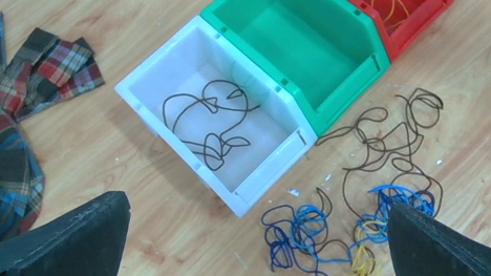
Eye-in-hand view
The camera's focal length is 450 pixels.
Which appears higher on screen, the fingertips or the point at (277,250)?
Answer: The fingertips.
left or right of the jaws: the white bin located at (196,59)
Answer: Left.
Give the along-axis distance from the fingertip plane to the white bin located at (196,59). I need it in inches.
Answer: 13.3 inches.
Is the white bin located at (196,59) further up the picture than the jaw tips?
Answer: Yes.
